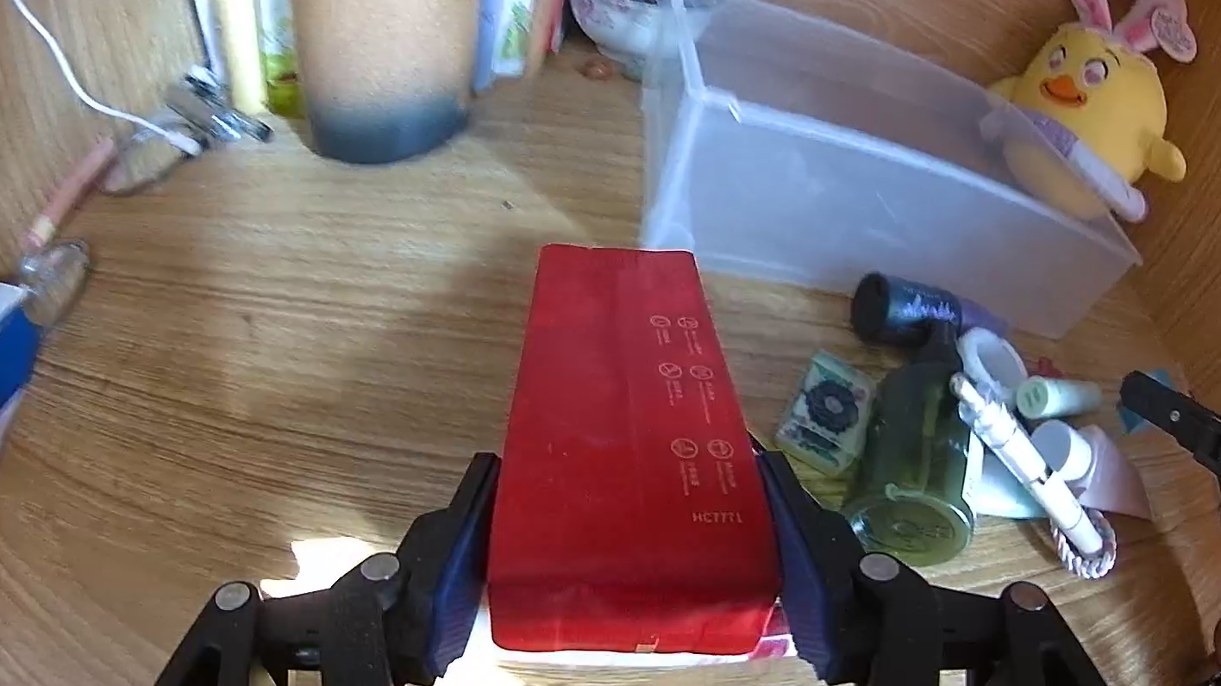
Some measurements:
(1) Suppose a camera move to centre the mug is too small. Which side of centre will the mug still be on, left or right?
Solution: left
(2) After exchanging the two side halves of this picture, would the left half contain the mug?
Solution: no
(3) Rebuilding this photo as paper cutout layers, should the mug be placed in front of the red pack?
Solution: no
(4) Viewed upside down, would the mug look higher in the photo than the red pack?
Solution: no
